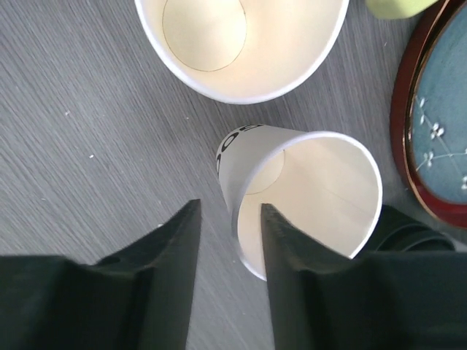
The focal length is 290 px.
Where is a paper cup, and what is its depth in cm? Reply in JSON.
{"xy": [238, 51], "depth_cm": 21.4}
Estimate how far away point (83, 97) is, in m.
0.202
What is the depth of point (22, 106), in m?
0.194
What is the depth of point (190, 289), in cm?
11.5
